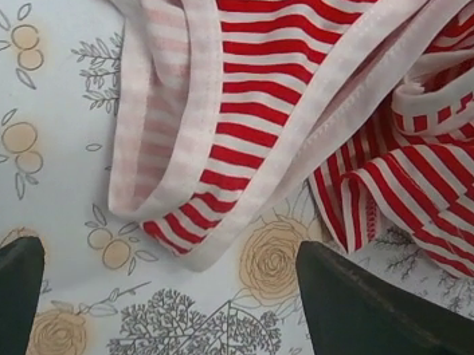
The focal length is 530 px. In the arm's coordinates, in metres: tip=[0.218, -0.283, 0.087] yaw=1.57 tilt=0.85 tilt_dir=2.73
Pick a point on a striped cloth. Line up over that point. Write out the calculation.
Striped cloth: at (471, 133)
Spot straight below the gripper: (101, 215)
Offset right in the image ≈ 0.149 m
Offset up in the image ≈ 0.033 m
Image right, in the arm's axes = (cos(yaw), sin(yaw)) = (cos(1.57), sin(1.57)) = (0.001, 1.000)
Image up, in the arm's axes = (-sin(yaw), cos(yaw)) = (-1.000, 0.001)
Move = offset right · image right + offset up · image up = 0.149 · (0.001, 1.000) + 0.033 · (-1.000, 0.001) = (-0.033, 0.149) m
Goal = tip + move = (0.218, -0.283) + (-0.033, 0.149) = (0.185, -0.134) m
Distance to move = √((-0.033)² + 0.149²) = 0.153 m
Already lined up (within 0.02 m)? 0.153 ≥ 0.02, so no
